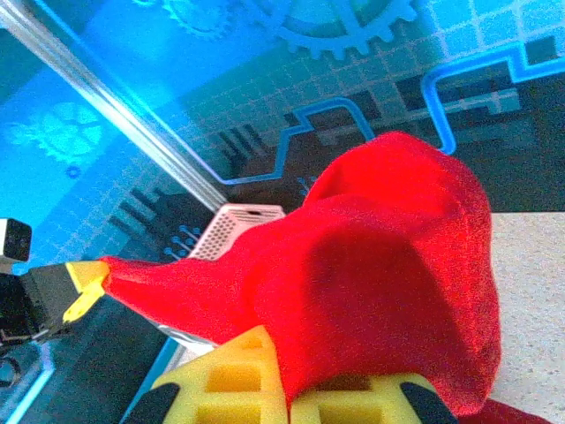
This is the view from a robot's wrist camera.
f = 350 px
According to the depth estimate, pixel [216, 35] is 54 centimetres from the camera.
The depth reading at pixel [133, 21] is 59 centimetres.
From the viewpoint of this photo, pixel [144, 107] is 79 centimetres away.
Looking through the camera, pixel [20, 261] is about 36 centimetres away.
